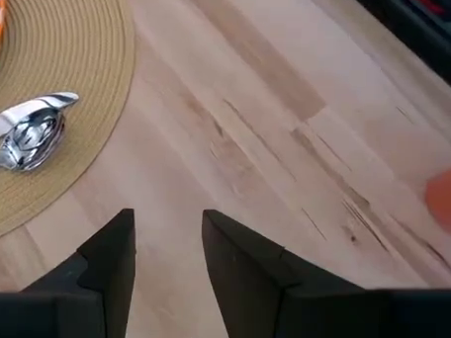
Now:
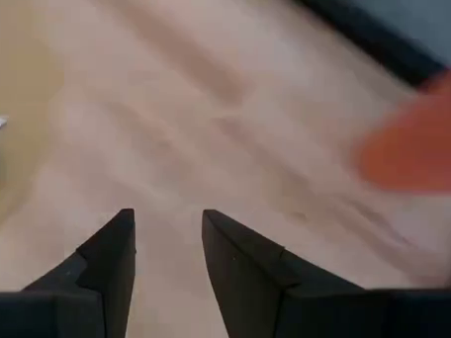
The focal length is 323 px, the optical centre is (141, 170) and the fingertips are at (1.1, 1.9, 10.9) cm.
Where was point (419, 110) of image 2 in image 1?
out of view
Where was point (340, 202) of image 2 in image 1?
[397, 228]
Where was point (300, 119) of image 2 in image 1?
[374, 143]
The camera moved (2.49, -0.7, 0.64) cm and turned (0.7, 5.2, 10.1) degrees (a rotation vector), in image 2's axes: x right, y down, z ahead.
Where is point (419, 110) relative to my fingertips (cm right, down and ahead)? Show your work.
Same point in image 1: out of view, so can't triangulate
Estimated depth ~ 18.1 cm
Right of the camera ~ 15.8 cm
Down from the camera ~ -3.4 cm
From the fingertips = (right, down, depth) - fingertips = (15.8, -3.4, 18.1) - (1.1, 1.9, 10.9) = (14.7, -5.3, 7.2) cm
Would closing now pinch that exact spot? no
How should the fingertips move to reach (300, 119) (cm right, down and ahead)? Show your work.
Same point in image 1: (374, 143)
Lens distortion: small, but the point shifts too little to triangulate reliably
Estimated depth ~ 27.3 cm
Right of the camera = (x - centre x) * depth / focal length = (300 - 141) * 27.3 / 323 = 13.4 cm
Down from the camera = (y - centre y) * depth / focal length = (119 - 170) * 27.3 / 323 = -4.3 cm
From the fingertips = (right, down, depth) - fingertips = (13.4, -4.3, 27.3) - (1.1, 1.9, 10.9) = (12.3, -6.2, 16.4) cm
Would closing now pinch that exact spot? no
